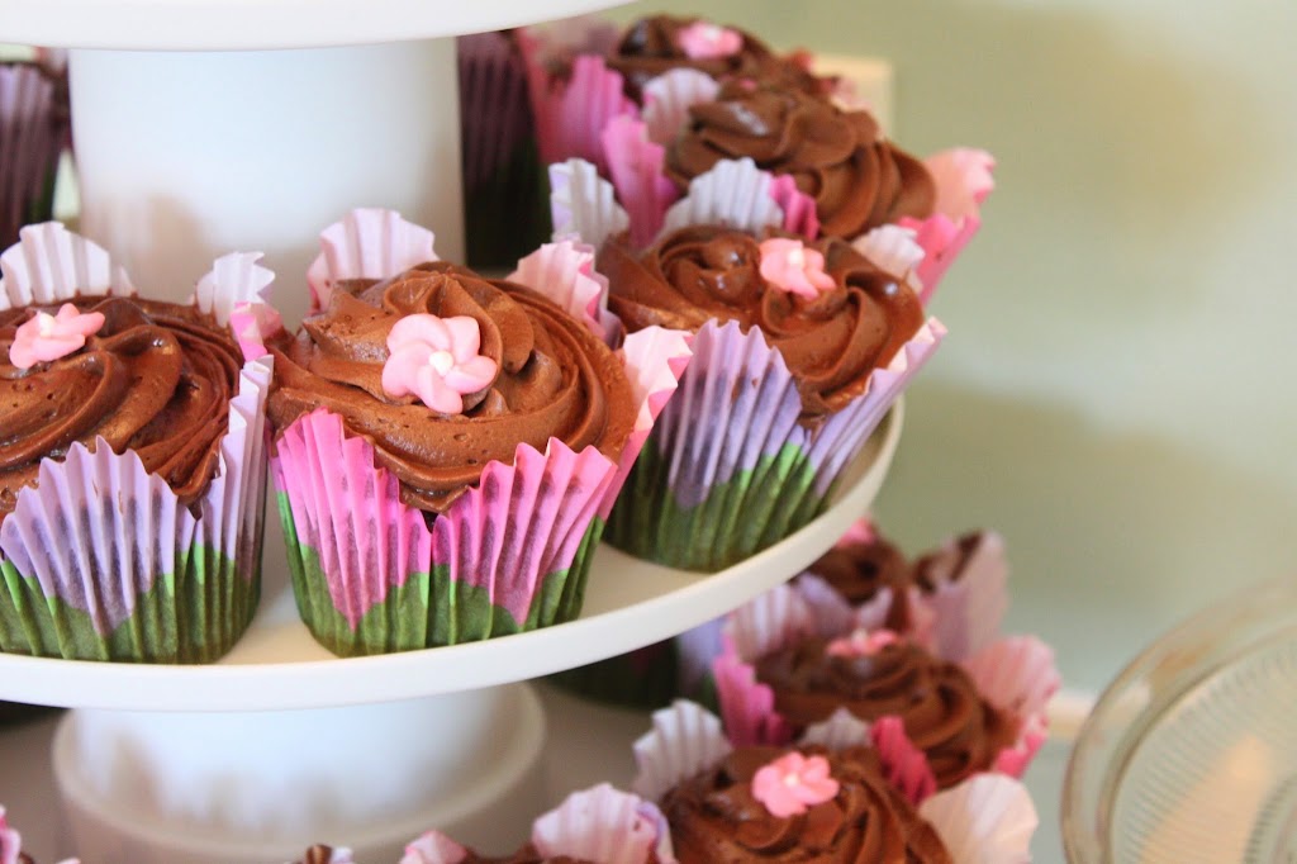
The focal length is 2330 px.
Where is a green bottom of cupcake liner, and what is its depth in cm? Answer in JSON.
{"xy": [427, 603], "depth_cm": 42.6}
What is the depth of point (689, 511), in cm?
47.2
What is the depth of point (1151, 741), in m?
0.485
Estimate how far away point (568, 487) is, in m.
0.415
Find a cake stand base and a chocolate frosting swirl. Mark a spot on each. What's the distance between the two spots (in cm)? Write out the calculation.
Cake stand base: pixel (303, 777), depth ≈ 47.5 cm
Chocolate frosting swirl: pixel (492, 418), depth ≈ 41.2 cm
Gap in the image plane ≈ 8.5 cm
Depth gap = 47.5 - 41.2 = 6.3 cm
Distance = √(gap in the image plane² + depth gap²) = √(8.5² + 6.3²) = 10.6 cm
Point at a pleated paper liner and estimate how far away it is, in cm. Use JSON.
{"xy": [490, 522], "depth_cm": 41.5}
